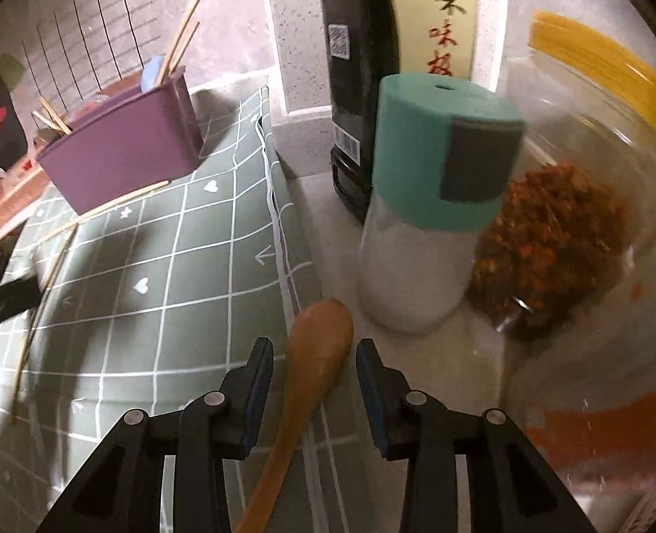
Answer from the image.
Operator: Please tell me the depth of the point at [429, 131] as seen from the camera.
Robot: 6.2 cm.
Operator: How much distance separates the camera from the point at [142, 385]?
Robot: 12.8 cm.
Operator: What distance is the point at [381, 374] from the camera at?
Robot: 9.1 cm.
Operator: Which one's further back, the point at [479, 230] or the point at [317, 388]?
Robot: The point at [317, 388].
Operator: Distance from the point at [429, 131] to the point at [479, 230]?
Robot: 4.4 cm.
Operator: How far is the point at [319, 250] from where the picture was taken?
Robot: 18.4 cm.
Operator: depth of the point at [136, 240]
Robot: 20.1 cm.
